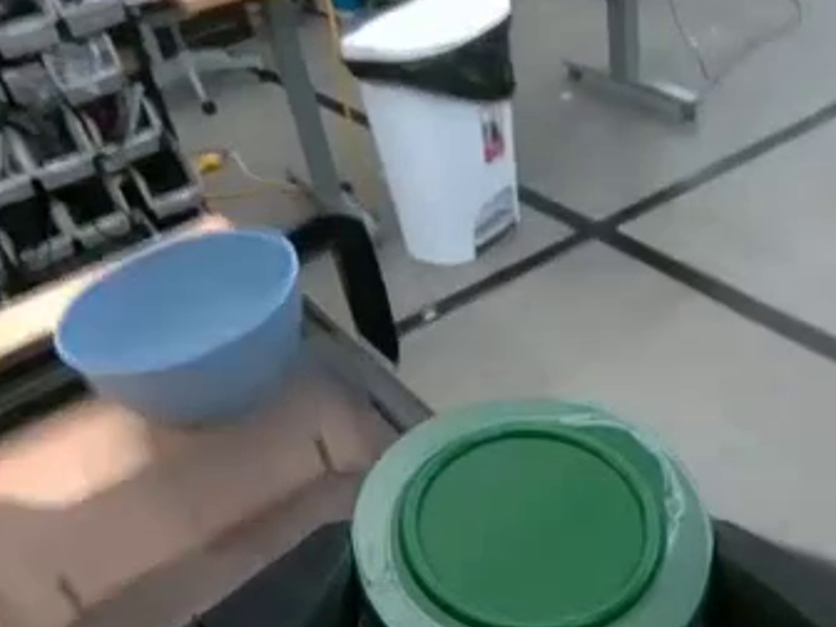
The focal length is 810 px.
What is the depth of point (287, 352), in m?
0.478
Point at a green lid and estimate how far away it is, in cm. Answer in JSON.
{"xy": [533, 523], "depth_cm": 9.6}
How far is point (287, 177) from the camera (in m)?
2.808
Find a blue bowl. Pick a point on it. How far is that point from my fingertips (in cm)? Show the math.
Where the fingertips would meet: at (522, 552), depth ~ 10.9 cm
Blue bowl: at (180, 324), depth ~ 52.8 cm
Ahead = object depth - fingertip depth = 52.8 - 10.9 = 41.9 cm
Right of the fingertips ~ -18.4 cm
Down from the fingertips ~ -7.8 cm
Total distance = sqrt(ahead**2 + right**2 + down**2) = sqrt(41.9**2 + (-18.4)**2 + (-7.8)**2) = 46.4 cm
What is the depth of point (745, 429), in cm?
158.5
